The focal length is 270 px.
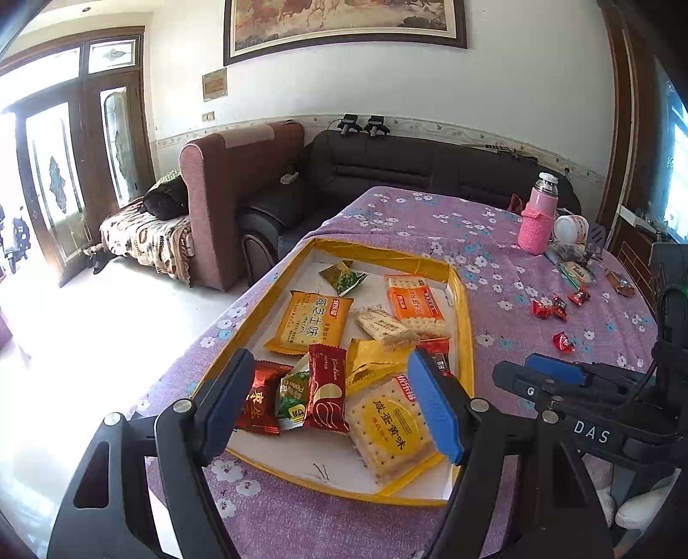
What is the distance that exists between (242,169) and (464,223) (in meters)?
1.175

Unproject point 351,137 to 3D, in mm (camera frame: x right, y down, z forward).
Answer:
(59, -918, 1541)

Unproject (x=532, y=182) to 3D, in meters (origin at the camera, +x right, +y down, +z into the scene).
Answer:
(1.163, -0.593, 1.245)

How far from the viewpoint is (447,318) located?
1.086ft

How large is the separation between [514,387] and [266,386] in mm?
190

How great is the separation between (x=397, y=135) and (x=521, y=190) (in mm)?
899

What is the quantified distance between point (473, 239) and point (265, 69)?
2.084 m

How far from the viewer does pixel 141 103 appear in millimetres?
1856

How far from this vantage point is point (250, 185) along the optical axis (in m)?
1.384

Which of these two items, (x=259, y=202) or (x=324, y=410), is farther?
(x=259, y=202)

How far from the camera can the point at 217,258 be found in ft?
4.443

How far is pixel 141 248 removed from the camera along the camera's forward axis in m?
1.529

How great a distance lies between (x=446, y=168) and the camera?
1.403 metres

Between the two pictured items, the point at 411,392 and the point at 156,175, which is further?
the point at 156,175

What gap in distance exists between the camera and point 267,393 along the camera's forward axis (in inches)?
7.97

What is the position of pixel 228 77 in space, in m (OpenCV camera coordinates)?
(-0.977, -1.773, 1.653)

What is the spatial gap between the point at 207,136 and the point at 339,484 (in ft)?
4.672

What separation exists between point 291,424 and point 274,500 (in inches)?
2.72

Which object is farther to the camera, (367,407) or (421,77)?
(421,77)

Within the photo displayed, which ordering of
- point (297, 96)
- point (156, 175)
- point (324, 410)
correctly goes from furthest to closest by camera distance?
point (156, 175), point (297, 96), point (324, 410)

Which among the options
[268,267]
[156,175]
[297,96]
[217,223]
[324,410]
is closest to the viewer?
[324,410]

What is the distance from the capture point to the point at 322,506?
14.7 cm

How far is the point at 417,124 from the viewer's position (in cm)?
152.1
